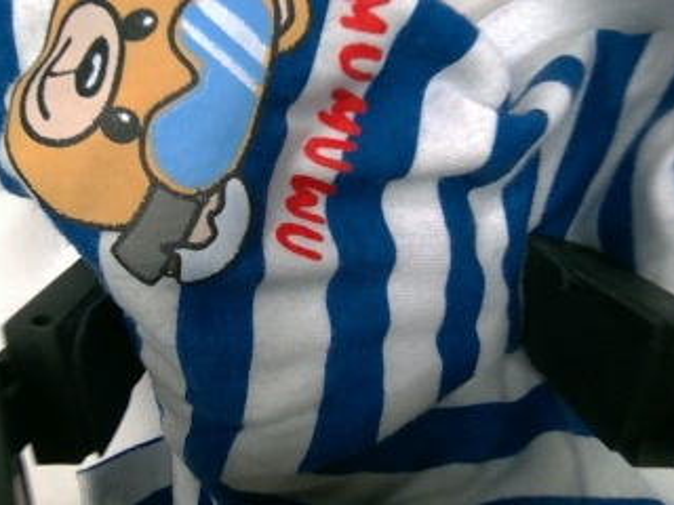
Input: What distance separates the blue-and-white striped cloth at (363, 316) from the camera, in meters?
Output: 0.061 m.
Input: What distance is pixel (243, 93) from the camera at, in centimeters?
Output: 4.7 cm.
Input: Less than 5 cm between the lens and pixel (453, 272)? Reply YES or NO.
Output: NO.
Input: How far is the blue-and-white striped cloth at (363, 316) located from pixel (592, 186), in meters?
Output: 0.047 m.
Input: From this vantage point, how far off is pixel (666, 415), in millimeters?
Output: 66 mm.
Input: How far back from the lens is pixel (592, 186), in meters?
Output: 0.078 m.
